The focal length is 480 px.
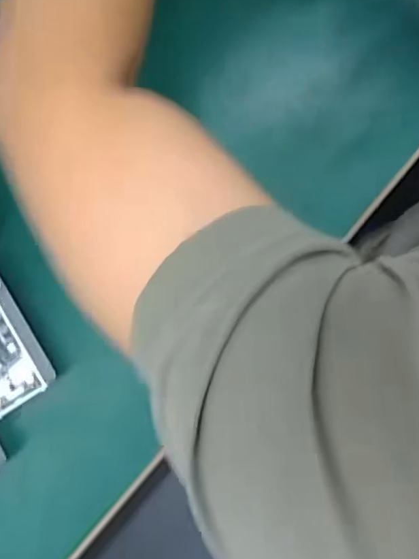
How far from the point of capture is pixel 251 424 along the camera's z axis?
148 millimetres

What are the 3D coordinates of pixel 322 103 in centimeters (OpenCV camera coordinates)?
(9.7, -15.0, 38.1)

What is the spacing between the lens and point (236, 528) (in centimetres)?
15.0

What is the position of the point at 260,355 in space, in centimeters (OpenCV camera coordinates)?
(1.6, 2.0, 14.9)

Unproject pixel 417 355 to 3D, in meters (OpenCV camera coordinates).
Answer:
(0.059, 0.019, 0.138)

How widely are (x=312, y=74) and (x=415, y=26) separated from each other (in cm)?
10.5

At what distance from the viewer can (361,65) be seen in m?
0.386

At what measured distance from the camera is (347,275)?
0.161 meters

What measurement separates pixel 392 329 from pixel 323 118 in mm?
285

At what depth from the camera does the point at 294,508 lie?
139 mm

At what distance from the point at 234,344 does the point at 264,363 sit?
1.1 centimetres

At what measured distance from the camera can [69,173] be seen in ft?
0.708

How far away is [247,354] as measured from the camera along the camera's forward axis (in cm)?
15.1

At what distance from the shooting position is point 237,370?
0.496 ft

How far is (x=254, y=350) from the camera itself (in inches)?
5.91
